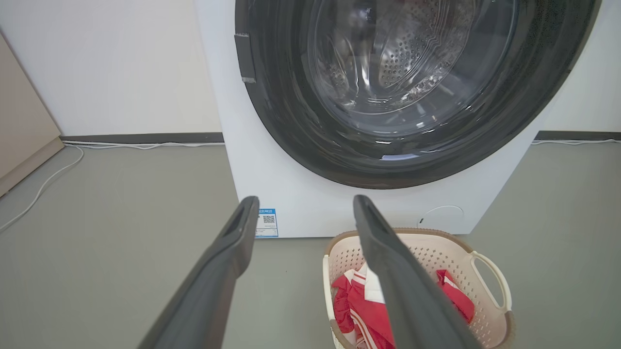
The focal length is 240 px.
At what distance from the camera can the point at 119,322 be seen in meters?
0.493

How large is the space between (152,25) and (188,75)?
0.199 meters

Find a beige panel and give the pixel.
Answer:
[22,131]

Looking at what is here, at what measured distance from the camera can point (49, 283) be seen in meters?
0.550

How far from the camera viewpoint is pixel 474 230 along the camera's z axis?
28.86 inches

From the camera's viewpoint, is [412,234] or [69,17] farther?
[69,17]

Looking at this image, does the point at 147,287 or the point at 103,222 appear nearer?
the point at 147,287

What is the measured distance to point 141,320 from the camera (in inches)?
19.66

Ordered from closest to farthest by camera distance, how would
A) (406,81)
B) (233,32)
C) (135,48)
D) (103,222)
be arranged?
(233,32), (406,81), (103,222), (135,48)

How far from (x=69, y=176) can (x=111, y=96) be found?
0.380 meters

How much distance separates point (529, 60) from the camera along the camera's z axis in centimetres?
35.0

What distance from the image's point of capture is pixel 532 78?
0.364m

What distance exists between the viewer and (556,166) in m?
1.045

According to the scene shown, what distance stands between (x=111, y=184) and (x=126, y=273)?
0.424 m

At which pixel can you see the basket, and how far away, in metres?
(465, 257), 0.472 metres

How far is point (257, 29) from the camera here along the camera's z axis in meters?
0.334

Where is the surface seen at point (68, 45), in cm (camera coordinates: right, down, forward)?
(-93.0, -53.6, 85.2)

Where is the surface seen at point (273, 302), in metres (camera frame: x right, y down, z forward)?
(-0.081, 0.269, 0.535)

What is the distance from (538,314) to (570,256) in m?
0.292
